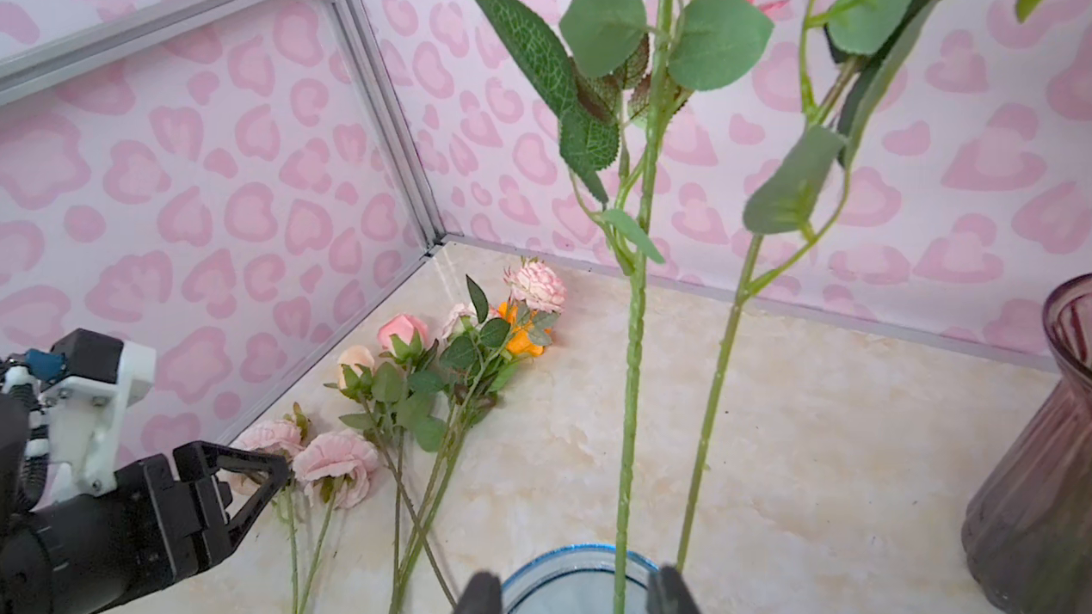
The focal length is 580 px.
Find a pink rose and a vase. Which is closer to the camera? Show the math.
Pink rose: pixel (342, 457), depth ≈ 56.4 cm
Vase: pixel (1082, 507), depth ≈ 31.6 cm
Depths: 31.6 < 56.4
Closer: vase
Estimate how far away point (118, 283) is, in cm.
62.9
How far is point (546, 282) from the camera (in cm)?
62.9
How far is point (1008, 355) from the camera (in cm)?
54.8
